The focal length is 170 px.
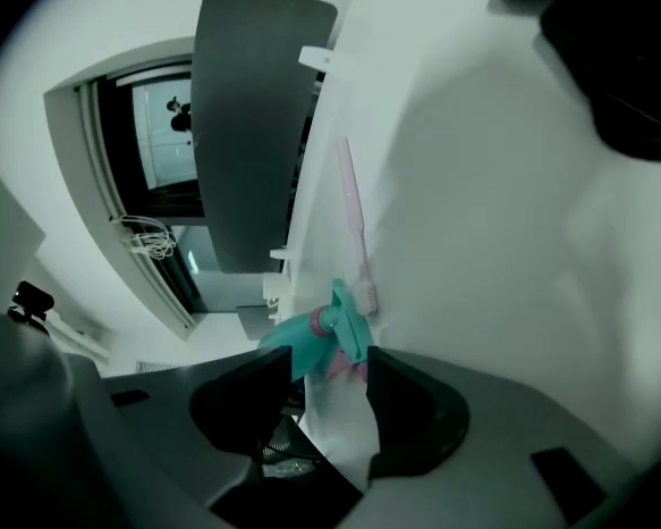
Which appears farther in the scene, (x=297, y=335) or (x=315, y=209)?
(x=315, y=209)

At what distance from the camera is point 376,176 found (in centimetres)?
12.1

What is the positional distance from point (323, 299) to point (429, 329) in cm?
16.8

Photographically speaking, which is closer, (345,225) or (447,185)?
(447,185)

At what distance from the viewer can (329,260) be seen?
215 mm

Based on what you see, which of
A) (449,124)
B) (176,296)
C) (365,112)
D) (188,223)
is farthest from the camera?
(176,296)

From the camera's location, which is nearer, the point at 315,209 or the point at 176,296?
the point at 315,209

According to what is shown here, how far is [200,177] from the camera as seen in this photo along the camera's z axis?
0.321 meters

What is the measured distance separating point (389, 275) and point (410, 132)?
9.3 centimetres

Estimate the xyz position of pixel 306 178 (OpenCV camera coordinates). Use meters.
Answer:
(-0.049, -0.180, 0.337)

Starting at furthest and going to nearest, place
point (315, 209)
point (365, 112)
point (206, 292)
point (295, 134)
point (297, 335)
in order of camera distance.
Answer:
1. point (206, 292)
2. point (295, 134)
3. point (315, 209)
4. point (297, 335)
5. point (365, 112)

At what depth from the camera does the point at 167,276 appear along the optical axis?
1.127 meters

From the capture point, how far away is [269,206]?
44.3 centimetres

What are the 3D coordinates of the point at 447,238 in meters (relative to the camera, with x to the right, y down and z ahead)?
(0.055, -0.012, 0.072)

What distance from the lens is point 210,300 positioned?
1628mm

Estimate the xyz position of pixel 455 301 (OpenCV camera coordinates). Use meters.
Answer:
(0.057, 0.017, 0.068)

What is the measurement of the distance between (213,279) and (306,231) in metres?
1.549

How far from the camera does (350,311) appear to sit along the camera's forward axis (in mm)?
138

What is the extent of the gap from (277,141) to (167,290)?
1.471m

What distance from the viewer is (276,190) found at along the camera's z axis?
412 millimetres

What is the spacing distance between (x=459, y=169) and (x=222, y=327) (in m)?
2.176

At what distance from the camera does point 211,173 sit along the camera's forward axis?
1.059ft

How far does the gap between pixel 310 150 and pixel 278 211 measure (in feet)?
0.664
